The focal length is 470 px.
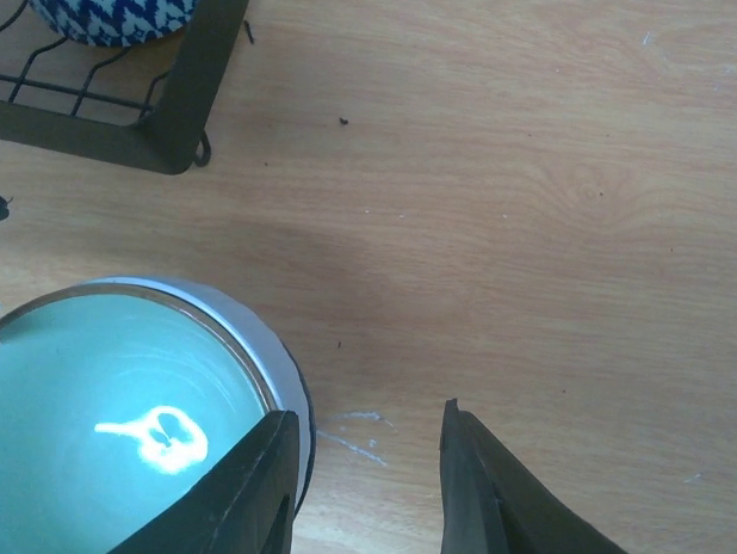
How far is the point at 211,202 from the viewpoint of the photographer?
0.263m

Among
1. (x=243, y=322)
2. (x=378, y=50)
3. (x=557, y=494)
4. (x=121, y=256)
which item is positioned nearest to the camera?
(x=243, y=322)

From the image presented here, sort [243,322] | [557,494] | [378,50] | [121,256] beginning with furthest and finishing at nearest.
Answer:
[378,50], [121,256], [557,494], [243,322]

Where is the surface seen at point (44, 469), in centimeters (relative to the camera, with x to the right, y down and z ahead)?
(-11.6, 6.9, 16.7)

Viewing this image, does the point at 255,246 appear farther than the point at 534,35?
No

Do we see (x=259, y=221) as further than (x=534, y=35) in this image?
No

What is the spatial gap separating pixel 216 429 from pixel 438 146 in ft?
0.625

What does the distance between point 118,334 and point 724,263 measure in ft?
0.991

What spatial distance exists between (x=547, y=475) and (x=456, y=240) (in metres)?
0.129

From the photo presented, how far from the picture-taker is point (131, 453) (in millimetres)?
177

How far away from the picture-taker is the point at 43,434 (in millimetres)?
168

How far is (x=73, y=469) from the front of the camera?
0.559ft

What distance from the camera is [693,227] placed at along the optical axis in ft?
0.858

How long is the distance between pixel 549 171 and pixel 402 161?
0.277ft

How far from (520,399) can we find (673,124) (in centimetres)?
18.7

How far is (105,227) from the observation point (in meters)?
0.260

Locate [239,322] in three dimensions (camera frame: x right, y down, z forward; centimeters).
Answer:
(-4.3, 1.5, 15.7)

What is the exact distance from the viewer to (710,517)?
231 mm

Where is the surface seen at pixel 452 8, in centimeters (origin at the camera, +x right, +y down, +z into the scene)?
(5.3, -16.8, 29.0)

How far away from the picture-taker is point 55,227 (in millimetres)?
260

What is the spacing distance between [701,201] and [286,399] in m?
0.258

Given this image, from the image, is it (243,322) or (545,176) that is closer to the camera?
(243,322)

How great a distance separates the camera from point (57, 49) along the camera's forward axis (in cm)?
25.9
